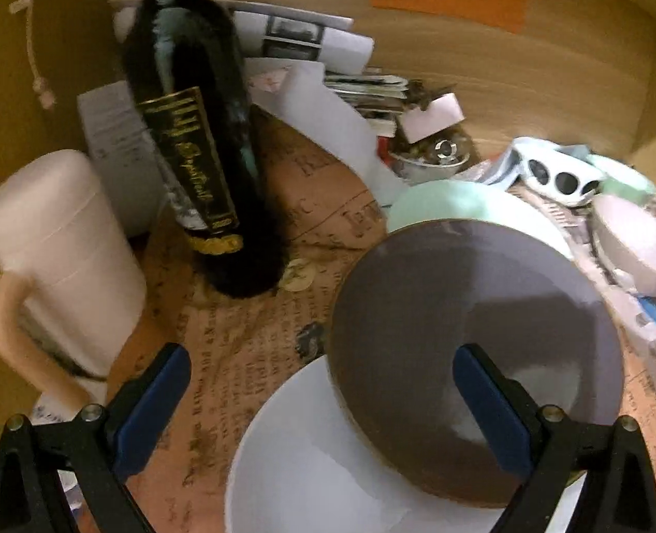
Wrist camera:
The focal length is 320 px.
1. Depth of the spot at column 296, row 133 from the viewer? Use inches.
8.5 inches.
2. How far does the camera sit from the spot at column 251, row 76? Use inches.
7.6 inches.
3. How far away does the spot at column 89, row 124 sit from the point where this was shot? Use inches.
6.6 inches.
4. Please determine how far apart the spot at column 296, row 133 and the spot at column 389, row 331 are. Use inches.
5.9 inches.
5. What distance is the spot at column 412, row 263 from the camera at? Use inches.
8.0 inches.
